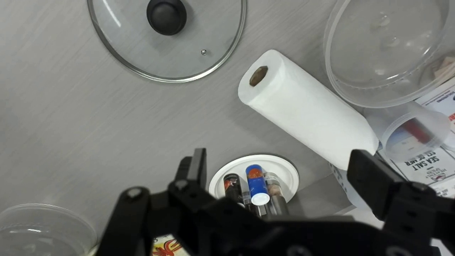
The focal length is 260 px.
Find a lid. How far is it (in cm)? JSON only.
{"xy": [194, 34], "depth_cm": 44.6}
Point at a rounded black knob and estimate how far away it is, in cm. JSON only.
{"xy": [166, 11], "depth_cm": 37.2}
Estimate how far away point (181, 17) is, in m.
0.382
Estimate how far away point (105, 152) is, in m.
0.578
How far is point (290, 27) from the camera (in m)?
0.455
